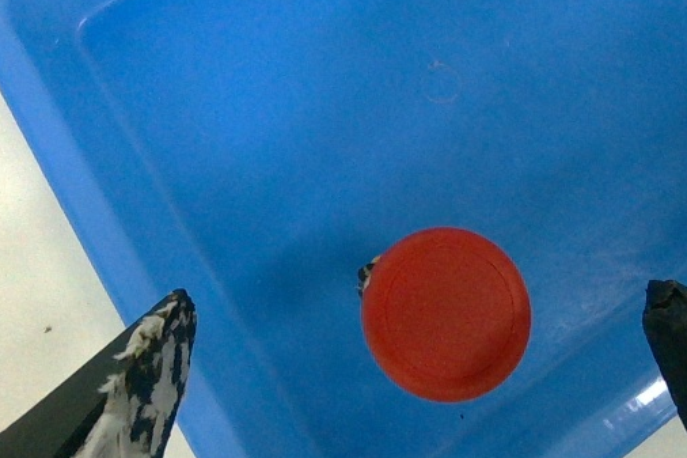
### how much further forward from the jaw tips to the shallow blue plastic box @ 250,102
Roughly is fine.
12 cm

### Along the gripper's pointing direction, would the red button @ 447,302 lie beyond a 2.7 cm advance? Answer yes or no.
no

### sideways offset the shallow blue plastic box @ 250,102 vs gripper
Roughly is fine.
left: 6 cm

